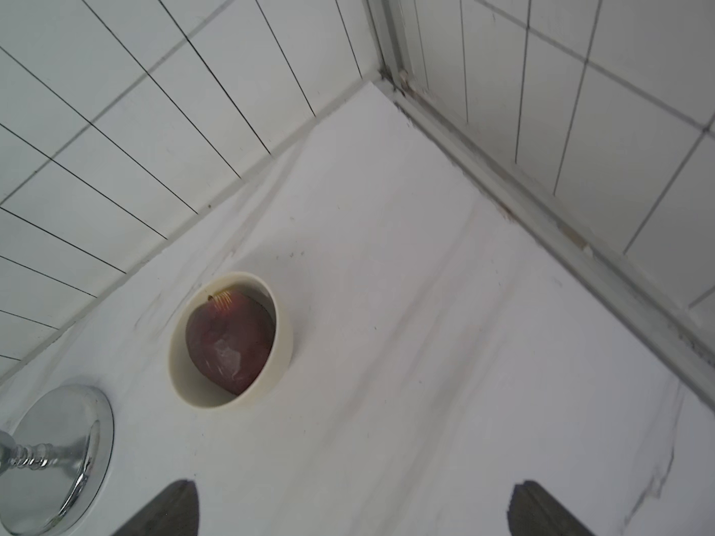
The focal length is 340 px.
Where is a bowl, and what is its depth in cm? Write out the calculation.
Location: (197, 389)
Endpoints: (218, 276), (238, 403)
Apparent size = sqrt((238 - 218)^2 + (403 - 276)^2) = 129 px
True size: about 10.6 cm
Depth = focal length * true size / apparent size = 340 * 10.6 / 129 = 27.9 cm
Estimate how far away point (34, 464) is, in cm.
35.3
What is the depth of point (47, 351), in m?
0.472
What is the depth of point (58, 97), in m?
0.327
